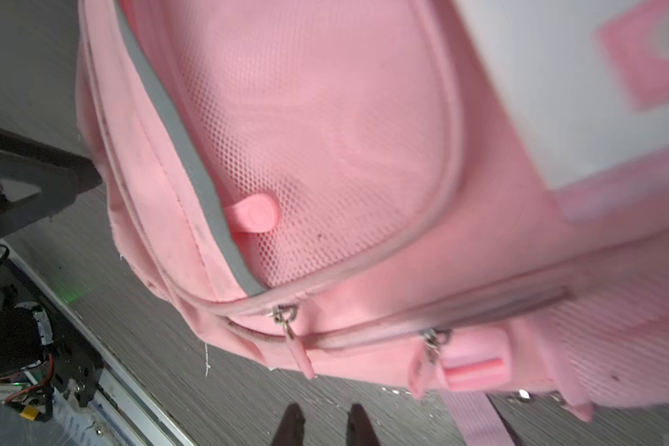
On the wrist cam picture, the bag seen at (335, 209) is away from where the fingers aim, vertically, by 46 millimetres up.
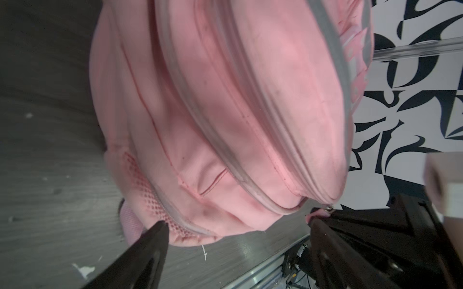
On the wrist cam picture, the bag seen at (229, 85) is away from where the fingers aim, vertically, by 72 millimetres up.
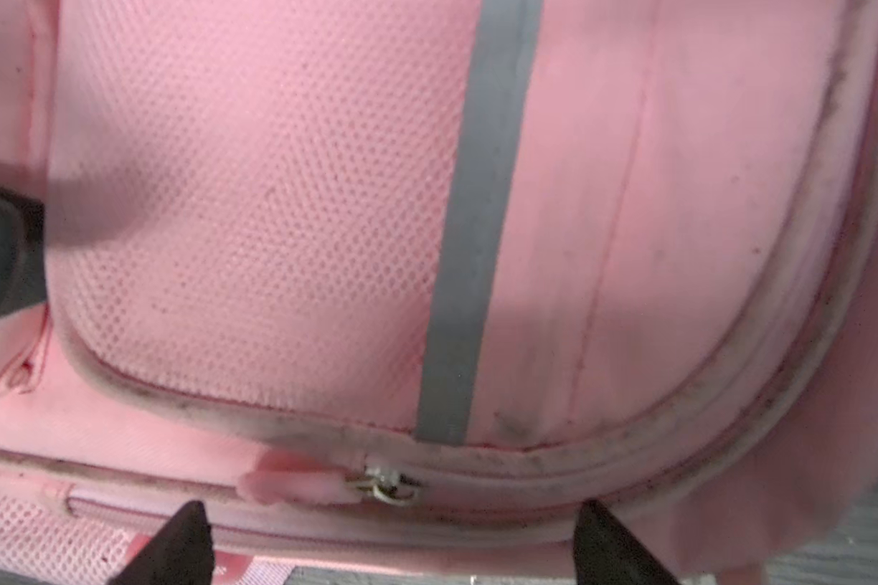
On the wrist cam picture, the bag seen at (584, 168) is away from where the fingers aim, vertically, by 63 millimetres up.
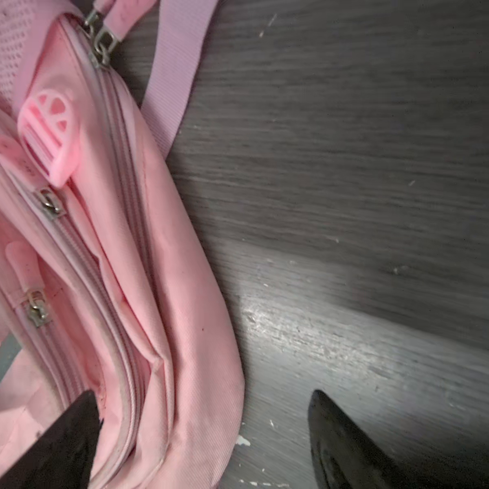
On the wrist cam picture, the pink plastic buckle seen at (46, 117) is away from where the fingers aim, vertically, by 80 millimetres up.
